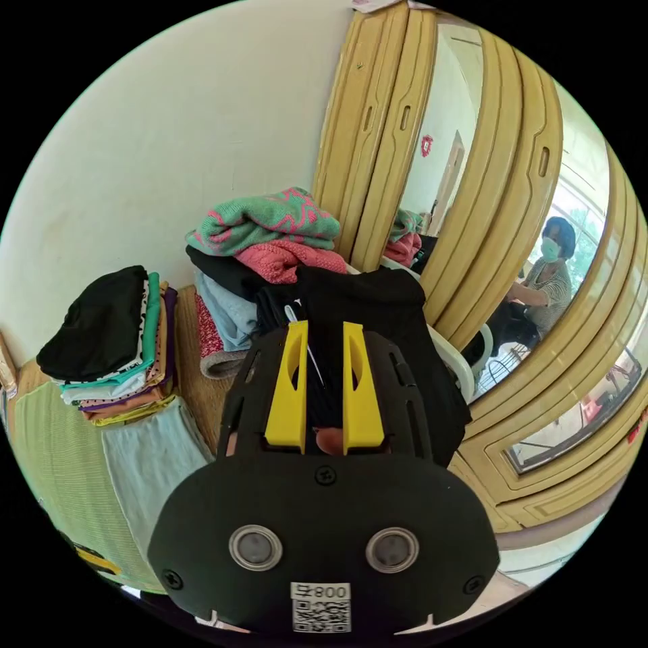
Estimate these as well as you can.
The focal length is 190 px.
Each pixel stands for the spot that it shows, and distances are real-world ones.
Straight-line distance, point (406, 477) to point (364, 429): 0.023 metres.
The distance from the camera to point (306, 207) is 0.319 metres.
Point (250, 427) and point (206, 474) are 0.024 metres apart.
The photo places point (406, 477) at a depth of 0.042 metres.
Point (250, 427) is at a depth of 0.062 metres.
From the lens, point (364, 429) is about 0.063 metres away.
